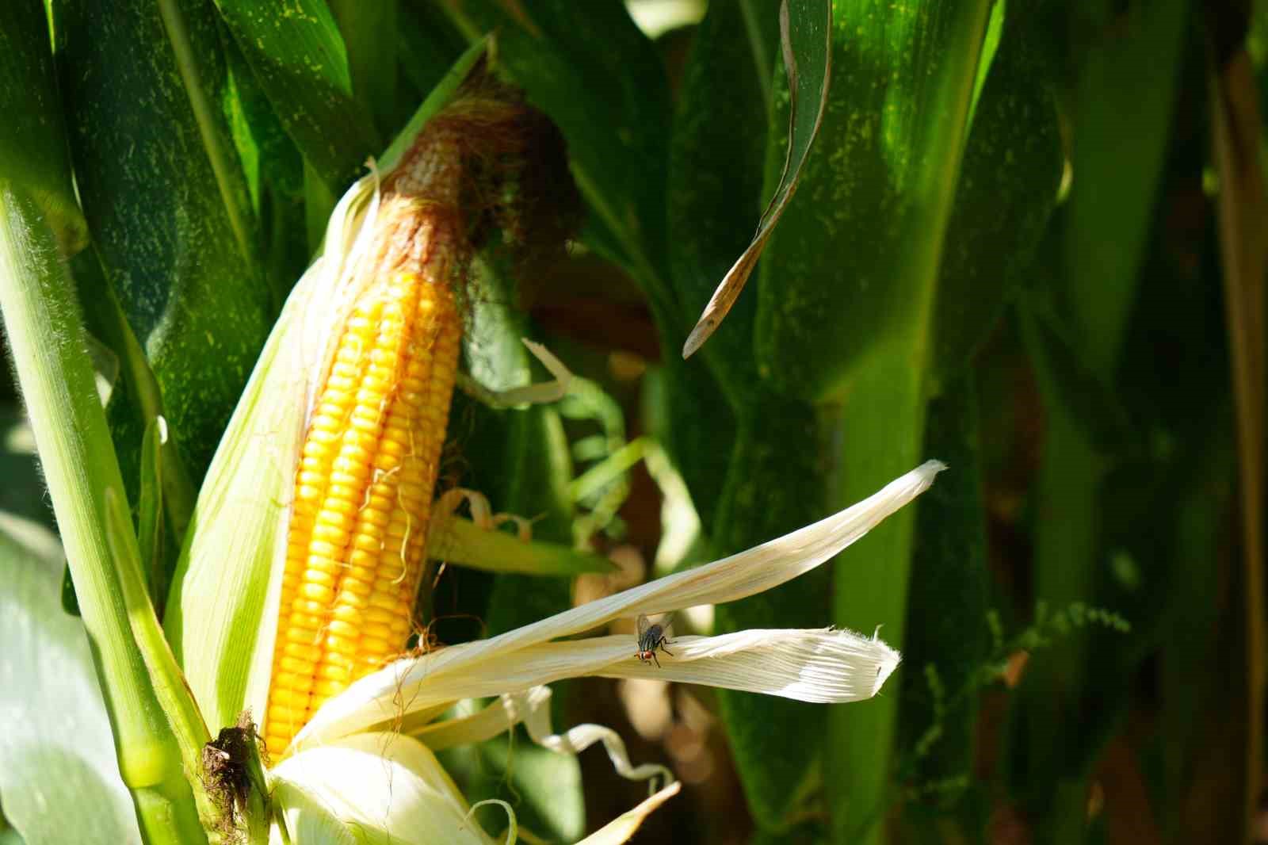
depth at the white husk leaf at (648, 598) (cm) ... 45.7
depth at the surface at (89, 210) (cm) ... 51.9
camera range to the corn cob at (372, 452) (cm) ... 48.5
